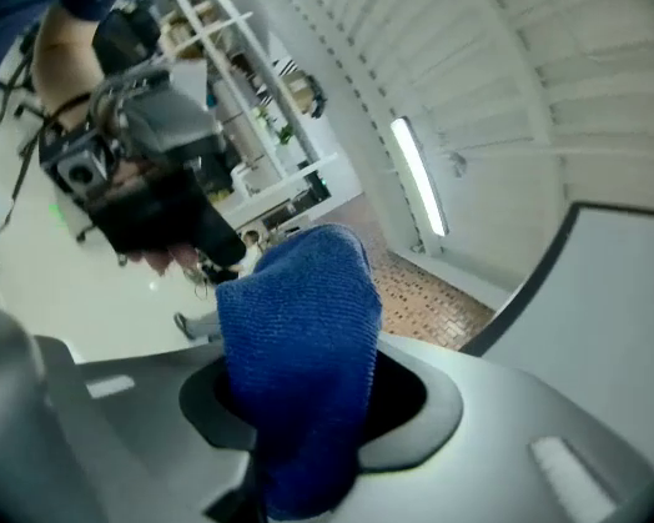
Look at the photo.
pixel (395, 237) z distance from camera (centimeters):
278
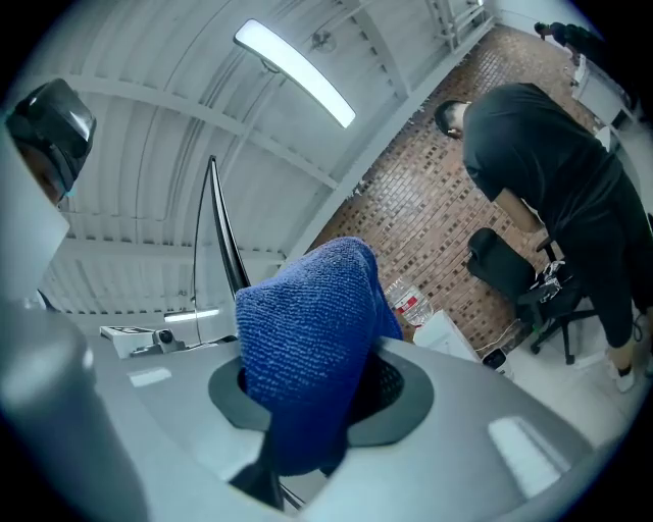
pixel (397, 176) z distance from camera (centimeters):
145
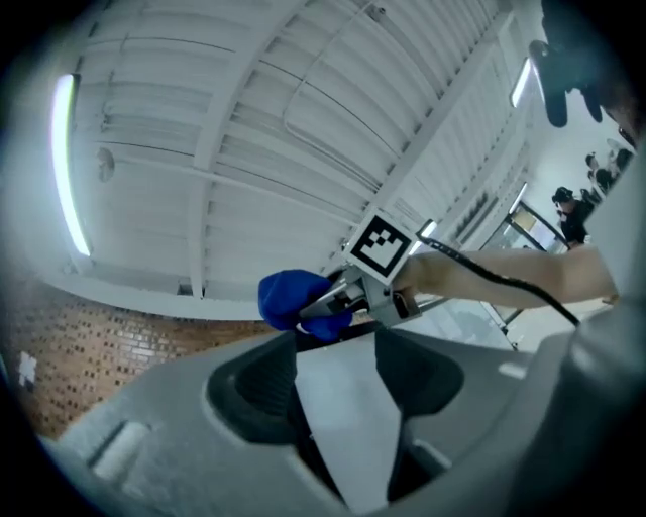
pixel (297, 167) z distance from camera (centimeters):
106
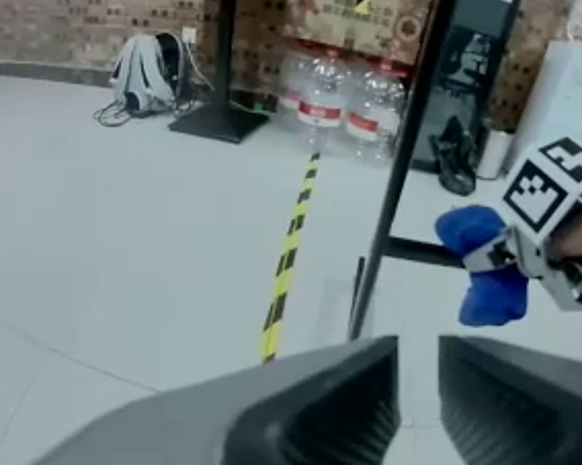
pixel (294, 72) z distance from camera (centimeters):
137
